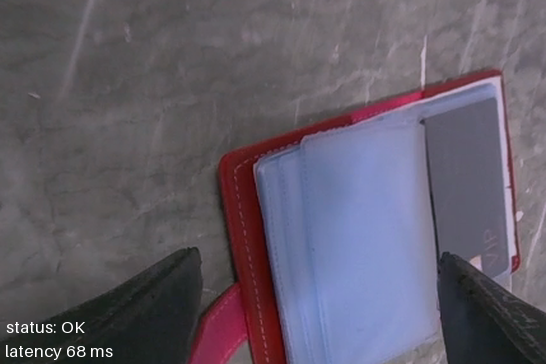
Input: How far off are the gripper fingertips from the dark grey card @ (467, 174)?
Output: My estimate: 11.6 cm.
